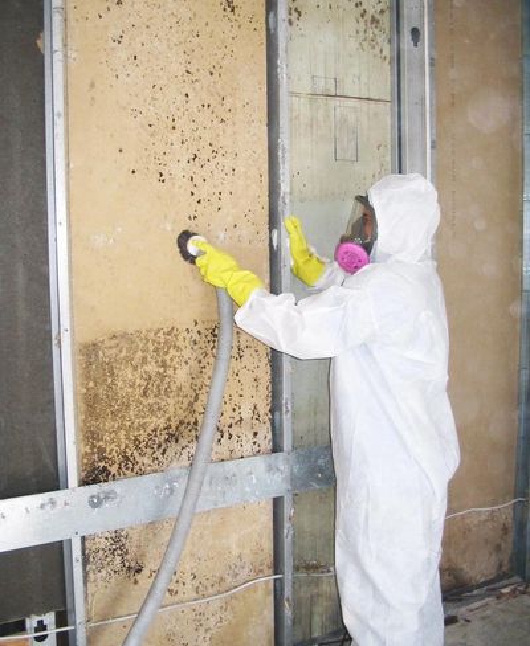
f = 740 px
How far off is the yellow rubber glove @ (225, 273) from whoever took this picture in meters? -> The yellow rubber glove @ (225, 273) is at a depth of 2.09 m.
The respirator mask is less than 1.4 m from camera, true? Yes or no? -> No
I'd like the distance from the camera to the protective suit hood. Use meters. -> The protective suit hood is at a depth of 2.19 m.
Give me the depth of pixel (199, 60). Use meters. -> Pixel (199, 60) lies at roughly 2.19 m from the camera.
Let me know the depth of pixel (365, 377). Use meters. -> Pixel (365, 377) appears at a camera distance of 2.22 m.
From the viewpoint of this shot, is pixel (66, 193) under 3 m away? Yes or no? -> Yes
